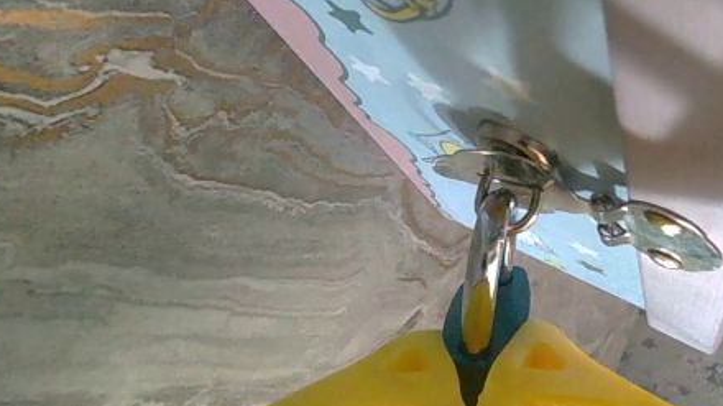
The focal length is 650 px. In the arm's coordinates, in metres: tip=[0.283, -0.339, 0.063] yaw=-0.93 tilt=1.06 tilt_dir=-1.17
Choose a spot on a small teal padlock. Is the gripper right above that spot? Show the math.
Small teal padlock: at (492, 309)
Where the gripper would land: (242, 252)
Error right in the picture ≈ 0.004 m
Error up in the picture ≈ 0.010 m, ignoring height (the point only appears below the landing spot because of the viewpoint)
Picture right, in the arm's axes = (cos(yaw), sin(yaw)) = (cos(-0.93), sin(-0.93)) = (0.598, -0.802)
Picture up, in the arm's axes = (-sin(yaw), cos(yaw)) = (0.802, 0.598)
Move = error right × picture right + error up × picture up = 0.004 × (0.598, -0.802) + 0.010 × (0.802, 0.598) = (0.010, 0.003) m
New position = tip + move = (0.283, -0.339) + (0.010, 0.003) = (0.293, -0.336) m
Distance to move = √(0.010² + 0.003²) = 0.010 m
Lined up (within 0.02 m)? 0.010 < 0.02, so yes
